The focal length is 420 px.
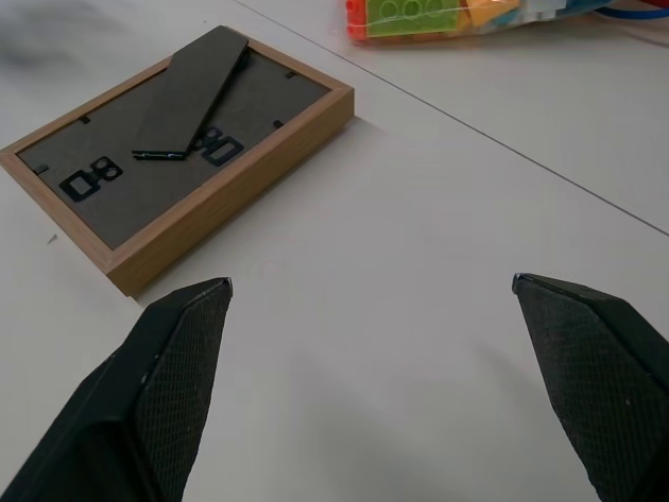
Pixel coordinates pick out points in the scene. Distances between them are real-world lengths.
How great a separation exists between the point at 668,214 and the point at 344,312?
0.174m

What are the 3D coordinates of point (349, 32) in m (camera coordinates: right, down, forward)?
(0.011, -0.163, 0.310)

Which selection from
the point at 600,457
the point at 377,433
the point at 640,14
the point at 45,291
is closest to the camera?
the point at 600,457

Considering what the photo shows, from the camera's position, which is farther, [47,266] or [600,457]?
[47,266]

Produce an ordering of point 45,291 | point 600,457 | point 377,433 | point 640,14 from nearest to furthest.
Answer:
point 600,457
point 377,433
point 45,291
point 640,14

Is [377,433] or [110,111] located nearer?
[377,433]

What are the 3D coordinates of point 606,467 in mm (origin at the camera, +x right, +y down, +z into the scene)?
(45, 36, 69)

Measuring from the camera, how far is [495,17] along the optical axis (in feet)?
0.934

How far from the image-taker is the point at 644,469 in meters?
0.062

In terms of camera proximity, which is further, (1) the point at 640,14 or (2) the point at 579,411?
(1) the point at 640,14

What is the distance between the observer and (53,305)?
210 mm

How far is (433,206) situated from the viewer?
0.227 metres

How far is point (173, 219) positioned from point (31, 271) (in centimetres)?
9.1

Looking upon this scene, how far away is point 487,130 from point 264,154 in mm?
138

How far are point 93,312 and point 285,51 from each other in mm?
234

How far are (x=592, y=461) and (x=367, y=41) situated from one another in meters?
0.319

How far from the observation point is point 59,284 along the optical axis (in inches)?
8.52

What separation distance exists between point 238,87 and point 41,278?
15.8 centimetres

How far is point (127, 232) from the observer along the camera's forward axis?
0.202m

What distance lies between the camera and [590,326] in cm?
7.4

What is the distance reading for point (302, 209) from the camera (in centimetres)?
23.1

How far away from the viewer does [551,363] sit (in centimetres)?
8.8

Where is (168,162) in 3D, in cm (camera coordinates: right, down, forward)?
(-9.2, -4.9, 22.9)
